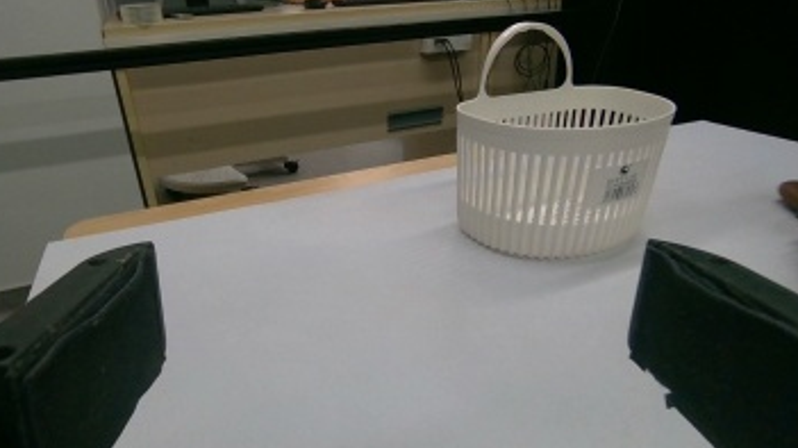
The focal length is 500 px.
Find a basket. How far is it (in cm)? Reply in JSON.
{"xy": [560, 146], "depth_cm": 32.0}
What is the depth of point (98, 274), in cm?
7.5
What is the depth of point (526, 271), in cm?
35.4
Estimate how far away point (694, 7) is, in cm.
137.4
